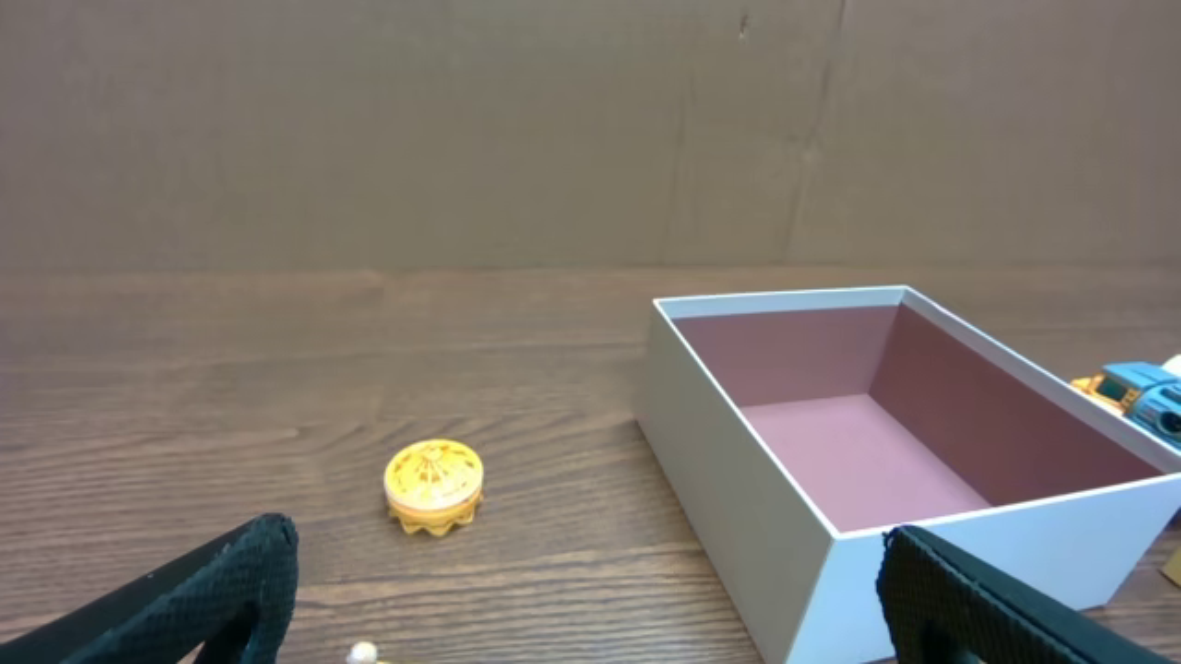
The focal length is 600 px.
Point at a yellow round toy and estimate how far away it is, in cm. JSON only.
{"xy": [436, 469], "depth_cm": 31.9}
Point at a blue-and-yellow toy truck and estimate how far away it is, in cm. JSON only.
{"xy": [1133, 388], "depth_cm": 37.3}
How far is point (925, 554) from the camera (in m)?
0.084
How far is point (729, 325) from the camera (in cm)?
38.4
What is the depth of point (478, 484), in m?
0.317
